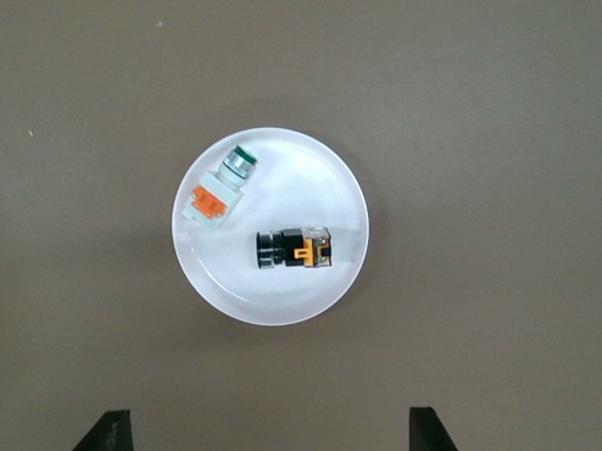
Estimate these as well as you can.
Report the distance the orange switch lies ahead of the fingertips along the gripper's heading. No need to be exact.
Approx. 260 mm
How far ahead, along the approach direction, is the small whitish plate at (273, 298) from the gripper fingers? No need to be exact.
Approx. 297 mm
sideways offset the orange switch vs gripper
No need to be exact.
Right 7 mm
From the end effector's own viewpoint, up or down to point at the orange switch?
Up
